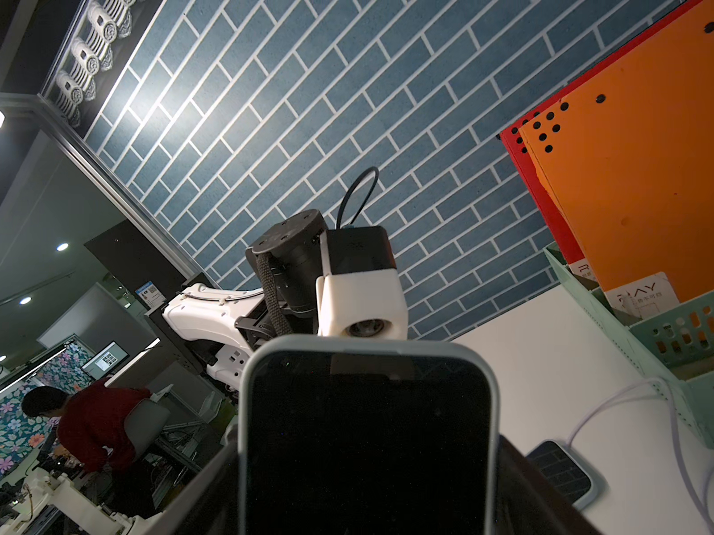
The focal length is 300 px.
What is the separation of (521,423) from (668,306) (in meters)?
0.224

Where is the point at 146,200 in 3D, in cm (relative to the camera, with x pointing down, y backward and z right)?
(-14.9, -73.0, -50.7)

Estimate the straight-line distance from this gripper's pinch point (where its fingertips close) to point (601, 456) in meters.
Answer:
0.399

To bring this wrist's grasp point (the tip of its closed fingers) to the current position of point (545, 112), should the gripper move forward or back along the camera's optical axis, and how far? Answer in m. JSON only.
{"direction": "forward", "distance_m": 0.256}

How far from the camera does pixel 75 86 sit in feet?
2.112

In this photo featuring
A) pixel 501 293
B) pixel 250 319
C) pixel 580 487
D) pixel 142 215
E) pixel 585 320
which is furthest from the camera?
pixel 142 215

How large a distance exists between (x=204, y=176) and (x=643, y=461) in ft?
2.723

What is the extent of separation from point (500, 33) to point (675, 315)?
45.0 centimetres

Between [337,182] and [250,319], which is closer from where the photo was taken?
[250,319]

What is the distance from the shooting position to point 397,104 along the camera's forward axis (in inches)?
21.98

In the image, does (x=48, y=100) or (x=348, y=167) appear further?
(x=48, y=100)

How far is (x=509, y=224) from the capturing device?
607 mm

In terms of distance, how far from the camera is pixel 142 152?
67.7 cm

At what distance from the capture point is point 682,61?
0.289 metres

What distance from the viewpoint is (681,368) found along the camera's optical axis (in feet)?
1.141

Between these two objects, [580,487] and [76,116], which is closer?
[580,487]

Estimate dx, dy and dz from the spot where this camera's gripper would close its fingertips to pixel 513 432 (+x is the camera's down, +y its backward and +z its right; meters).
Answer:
(0.167, -0.330, 0.223)

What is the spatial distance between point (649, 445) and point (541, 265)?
0.366 metres

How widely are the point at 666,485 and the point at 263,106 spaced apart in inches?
29.73

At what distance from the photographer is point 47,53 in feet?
2.067

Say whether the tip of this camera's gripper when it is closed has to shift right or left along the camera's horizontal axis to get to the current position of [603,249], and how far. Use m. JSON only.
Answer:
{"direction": "right", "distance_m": 0.295}

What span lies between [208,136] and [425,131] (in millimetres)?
444

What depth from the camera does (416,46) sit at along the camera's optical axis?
519mm

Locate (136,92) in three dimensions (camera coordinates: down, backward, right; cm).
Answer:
(-33.3, -62.3, -45.0)

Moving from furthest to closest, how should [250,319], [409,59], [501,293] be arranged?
1. [501,293]
2. [409,59]
3. [250,319]

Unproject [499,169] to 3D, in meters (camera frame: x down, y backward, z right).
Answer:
(-0.172, -0.572, 0.269)

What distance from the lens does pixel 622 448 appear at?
0.331 m
